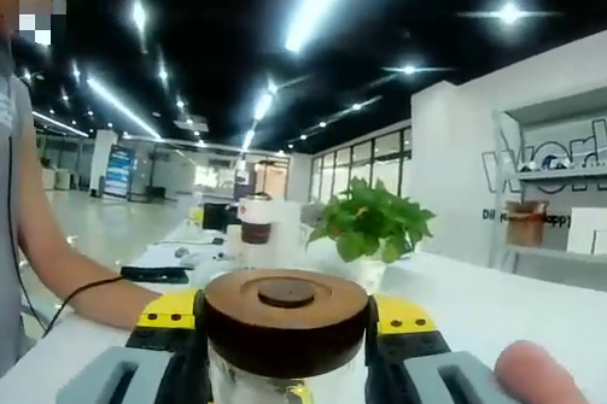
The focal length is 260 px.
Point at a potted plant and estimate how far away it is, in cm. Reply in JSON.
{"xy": [374, 226], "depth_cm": 65.0}
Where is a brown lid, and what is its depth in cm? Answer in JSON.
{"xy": [278, 322], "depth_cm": 7.9}
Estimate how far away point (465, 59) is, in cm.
243.4
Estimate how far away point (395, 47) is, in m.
2.64
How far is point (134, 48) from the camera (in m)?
2.70
